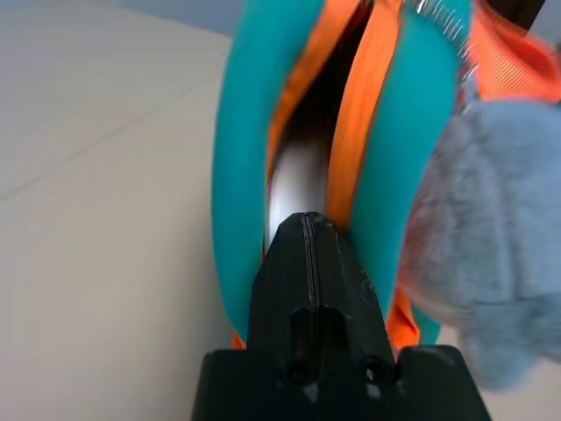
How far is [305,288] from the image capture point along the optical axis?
81 millimetres

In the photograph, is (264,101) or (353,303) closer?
(353,303)

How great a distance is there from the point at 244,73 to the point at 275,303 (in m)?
0.08

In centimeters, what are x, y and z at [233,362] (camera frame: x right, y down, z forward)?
(-0.8, 2.7, 6.3)

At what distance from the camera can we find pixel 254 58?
0.12 metres

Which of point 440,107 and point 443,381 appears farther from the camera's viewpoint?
point 440,107

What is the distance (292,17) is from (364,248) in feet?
0.26

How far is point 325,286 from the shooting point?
3.22 inches

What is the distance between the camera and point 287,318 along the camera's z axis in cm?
7.4

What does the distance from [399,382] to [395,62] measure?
0.277 feet

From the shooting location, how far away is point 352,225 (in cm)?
10.9

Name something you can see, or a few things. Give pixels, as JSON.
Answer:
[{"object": "close-up plush", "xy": [491, 228]}]

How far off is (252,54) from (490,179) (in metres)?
0.10

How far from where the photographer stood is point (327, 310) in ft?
0.25

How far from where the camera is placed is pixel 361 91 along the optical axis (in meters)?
0.10

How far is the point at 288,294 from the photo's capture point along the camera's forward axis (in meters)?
0.08

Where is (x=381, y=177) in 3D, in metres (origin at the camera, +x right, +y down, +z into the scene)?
(0.030, -0.010, 0.102)
